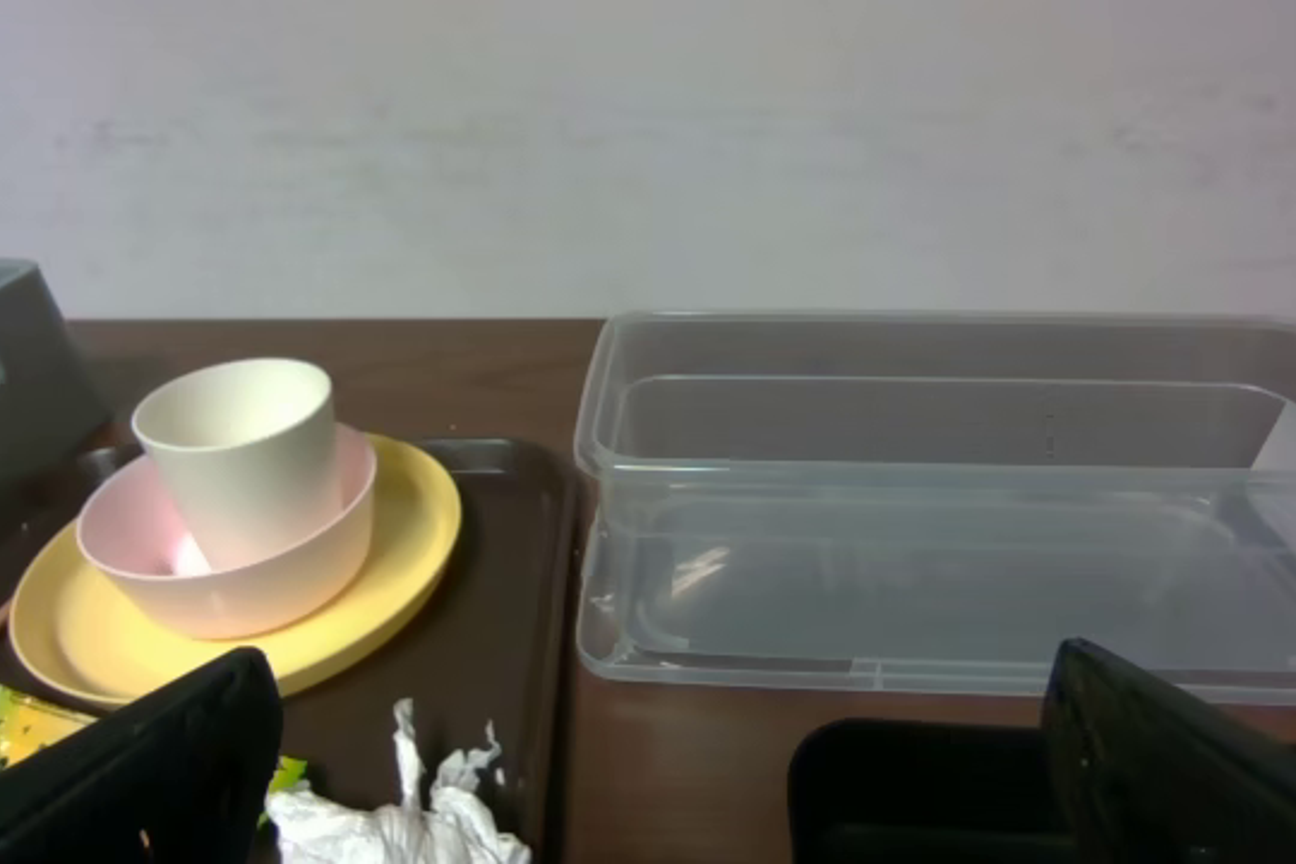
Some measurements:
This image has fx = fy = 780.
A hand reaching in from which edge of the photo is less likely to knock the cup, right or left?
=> right
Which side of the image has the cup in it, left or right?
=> left
